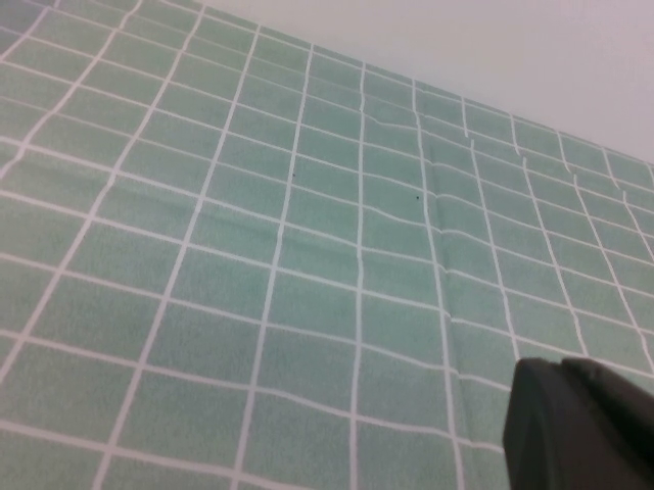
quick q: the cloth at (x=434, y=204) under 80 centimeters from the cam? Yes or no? Yes.
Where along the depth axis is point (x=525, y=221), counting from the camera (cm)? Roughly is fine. 53 centimeters.
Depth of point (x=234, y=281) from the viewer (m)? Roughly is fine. Depth: 0.36 meters.
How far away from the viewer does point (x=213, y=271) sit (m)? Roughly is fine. About 0.36 meters.
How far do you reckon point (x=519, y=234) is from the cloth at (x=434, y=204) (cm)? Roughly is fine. Somewhere around 8 centimeters.
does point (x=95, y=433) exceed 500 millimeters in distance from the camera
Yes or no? No.
